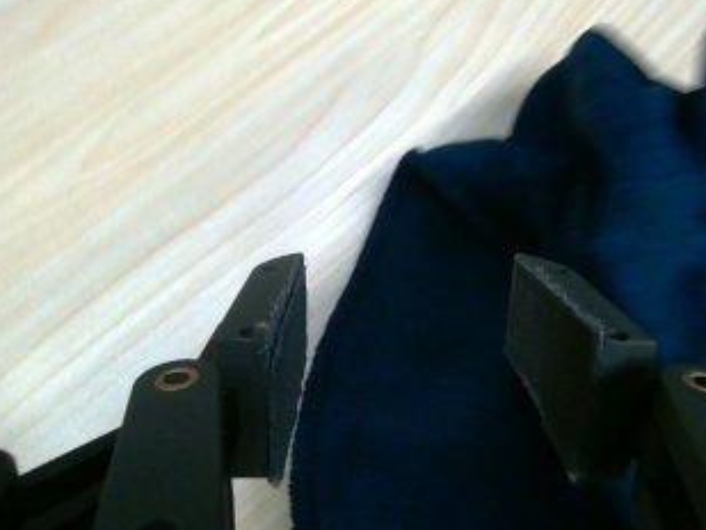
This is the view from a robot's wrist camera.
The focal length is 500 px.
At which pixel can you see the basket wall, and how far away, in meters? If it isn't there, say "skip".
skip
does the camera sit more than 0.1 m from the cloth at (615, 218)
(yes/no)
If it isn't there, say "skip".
yes
